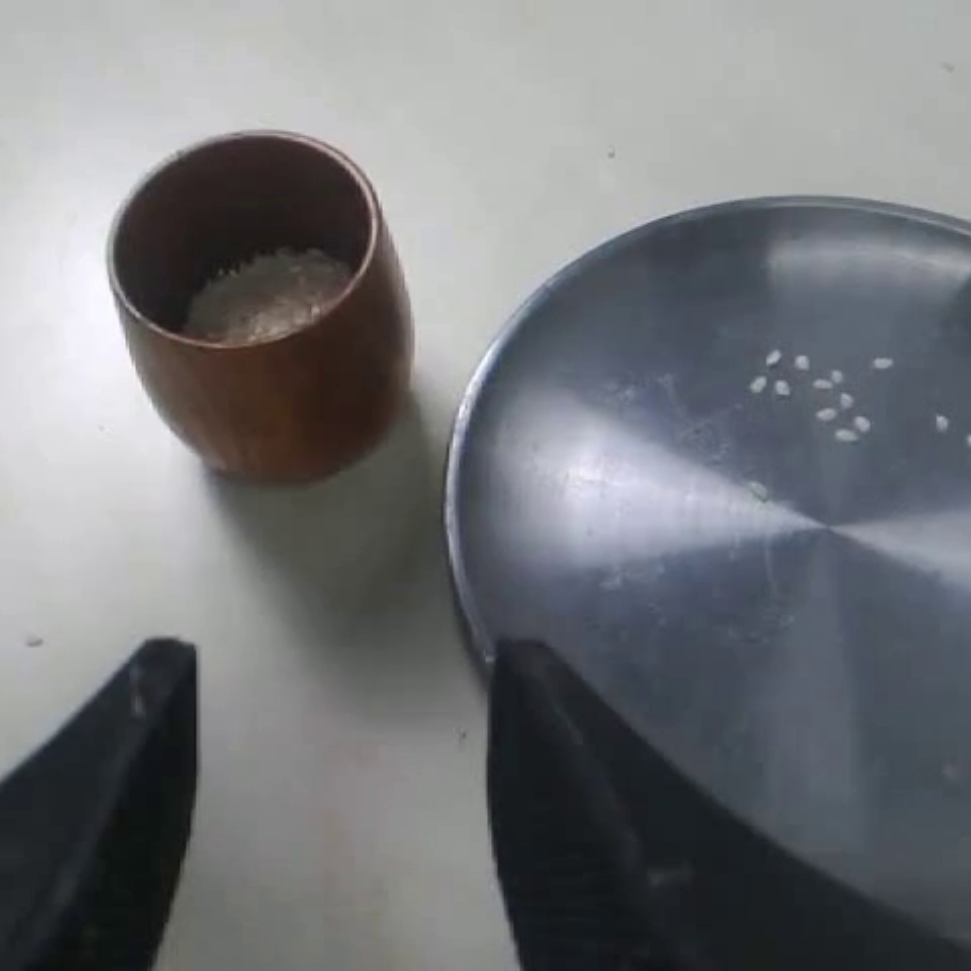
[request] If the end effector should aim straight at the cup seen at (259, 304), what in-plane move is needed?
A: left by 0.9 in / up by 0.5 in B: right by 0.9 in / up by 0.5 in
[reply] A
